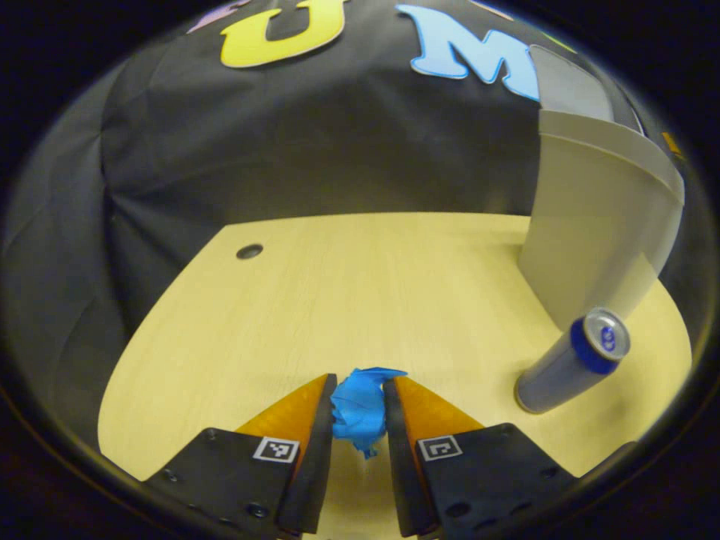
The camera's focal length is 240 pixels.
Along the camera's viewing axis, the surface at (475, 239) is 41.9 cm out.
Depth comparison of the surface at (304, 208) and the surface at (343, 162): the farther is the surface at (304, 208).
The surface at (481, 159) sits 39.0 cm from the camera.
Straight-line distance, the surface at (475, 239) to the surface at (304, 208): 38.0 cm.
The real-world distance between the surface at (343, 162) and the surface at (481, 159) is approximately 28.6 cm.
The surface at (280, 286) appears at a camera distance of 35.6 cm.
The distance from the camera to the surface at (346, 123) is 39.8 cm.
